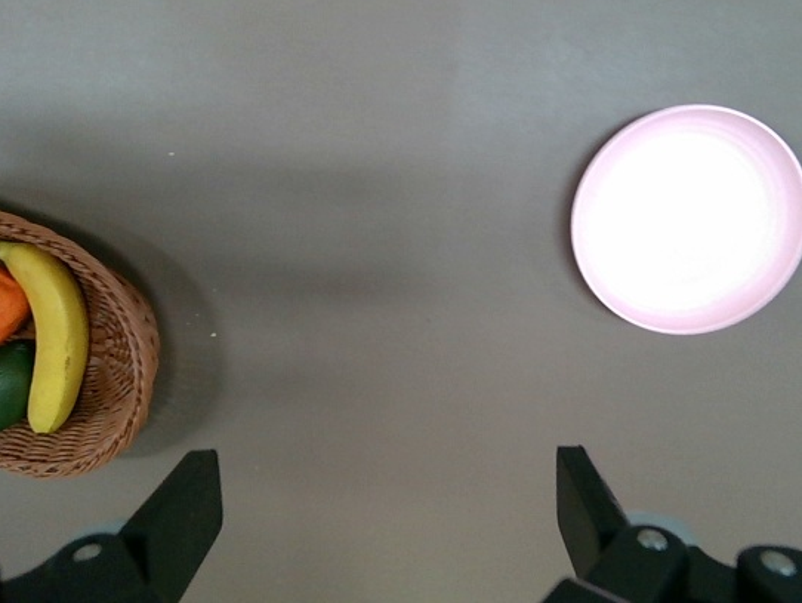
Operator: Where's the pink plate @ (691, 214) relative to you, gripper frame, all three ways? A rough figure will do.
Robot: Right 25 centimetres; up 5 centimetres; forward 34 centimetres
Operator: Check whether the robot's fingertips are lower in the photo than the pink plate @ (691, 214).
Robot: Yes
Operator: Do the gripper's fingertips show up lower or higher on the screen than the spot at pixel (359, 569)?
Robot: Higher
